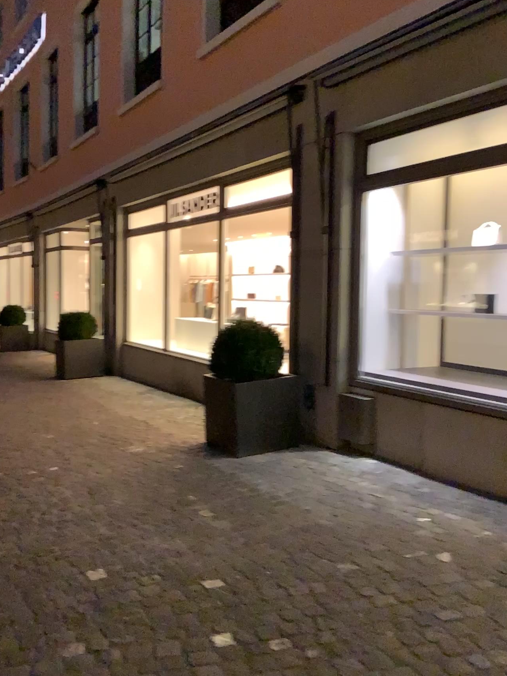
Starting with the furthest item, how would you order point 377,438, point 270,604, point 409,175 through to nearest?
point 377,438
point 409,175
point 270,604

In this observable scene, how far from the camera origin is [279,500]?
13.0 feet

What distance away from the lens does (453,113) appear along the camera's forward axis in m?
4.07

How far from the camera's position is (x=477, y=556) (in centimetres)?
306

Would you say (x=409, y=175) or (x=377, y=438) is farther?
(x=377, y=438)

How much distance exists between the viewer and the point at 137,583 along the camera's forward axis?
2.86 metres

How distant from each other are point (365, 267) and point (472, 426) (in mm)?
1482

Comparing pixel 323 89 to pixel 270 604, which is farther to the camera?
pixel 323 89

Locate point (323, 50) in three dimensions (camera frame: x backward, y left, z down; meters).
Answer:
(-4.74, -0.54, -2.20)

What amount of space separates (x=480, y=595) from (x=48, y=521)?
236 centimetres

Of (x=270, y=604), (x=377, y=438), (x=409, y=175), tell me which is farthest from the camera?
(x=377, y=438)

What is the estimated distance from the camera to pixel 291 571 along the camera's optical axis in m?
2.95

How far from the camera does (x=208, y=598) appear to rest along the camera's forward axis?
8.90 feet

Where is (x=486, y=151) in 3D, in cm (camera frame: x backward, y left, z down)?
(-392, -146, -117)

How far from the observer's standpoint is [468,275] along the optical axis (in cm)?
467

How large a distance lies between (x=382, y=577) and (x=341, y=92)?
3.58 metres

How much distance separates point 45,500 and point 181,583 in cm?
155

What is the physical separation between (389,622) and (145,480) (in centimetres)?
232

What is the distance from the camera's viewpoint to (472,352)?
4609 mm

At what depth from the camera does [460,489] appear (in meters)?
4.17

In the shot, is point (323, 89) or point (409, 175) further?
point (323, 89)

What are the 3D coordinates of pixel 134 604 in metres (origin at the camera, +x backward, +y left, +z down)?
(-2.68, 0.50, 1.12)

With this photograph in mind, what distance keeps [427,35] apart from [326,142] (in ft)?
3.73
